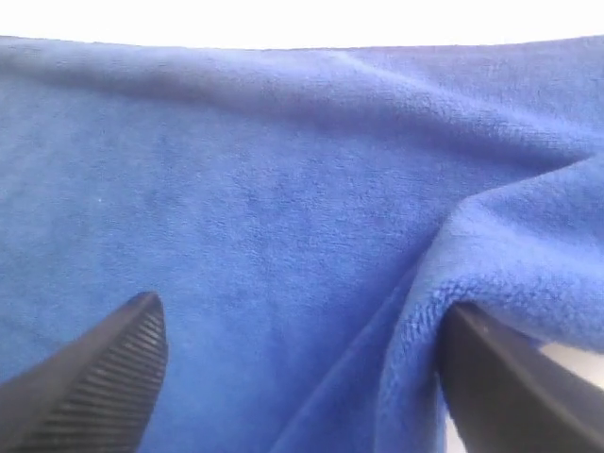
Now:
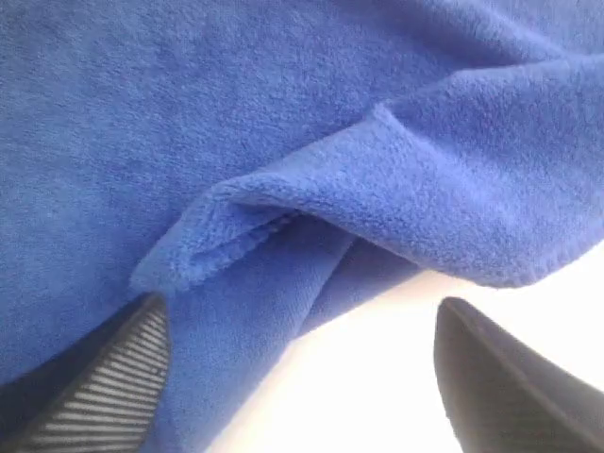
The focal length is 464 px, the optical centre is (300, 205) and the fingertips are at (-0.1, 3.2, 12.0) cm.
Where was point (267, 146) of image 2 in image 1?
[341, 263]
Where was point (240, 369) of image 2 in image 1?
out of view
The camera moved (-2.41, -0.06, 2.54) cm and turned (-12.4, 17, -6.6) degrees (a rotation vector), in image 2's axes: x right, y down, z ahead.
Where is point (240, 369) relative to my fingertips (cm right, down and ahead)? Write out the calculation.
Match in image 1: out of view, so can't triangulate
Estimated depth ~ 14.6 cm
Right of the camera = (x - centre x) * depth / focal length = (240 - 300) * 14.6 / 464 = -1.9 cm
Down from the camera = (y - centre y) * depth / focal length = (369 - 205) * 14.6 / 464 = 5.2 cm
From the fingertips = (right, down, depth) - fingertips = (-1.9, 5.2, 14.6) - (-0.1, 3.2, 12.0) = (-1.8, 2.0, 2.6) cm
Is that point where the fingertips would close? no
